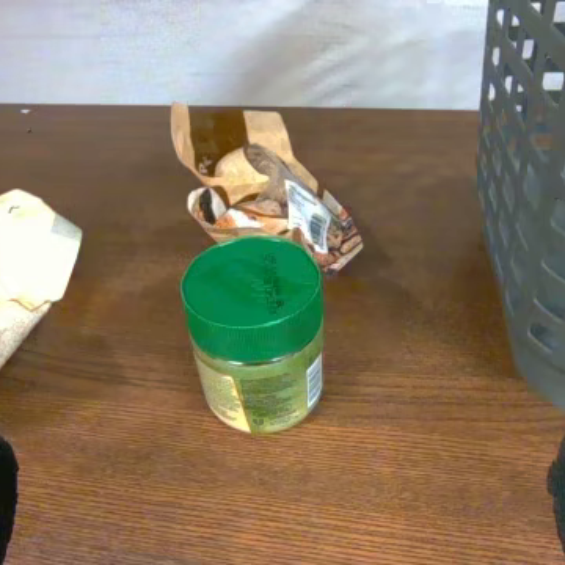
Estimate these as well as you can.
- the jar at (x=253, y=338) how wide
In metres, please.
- 0.061 metres wide.
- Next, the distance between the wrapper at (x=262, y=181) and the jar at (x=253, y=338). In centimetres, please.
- It's about 19.2 centimetres.
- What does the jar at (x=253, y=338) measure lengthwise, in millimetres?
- Estimated 101 millimetres.
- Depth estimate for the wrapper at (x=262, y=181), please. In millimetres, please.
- That's 383 millimetres.
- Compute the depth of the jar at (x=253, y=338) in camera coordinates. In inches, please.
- Somewhere near 8.6 inches.
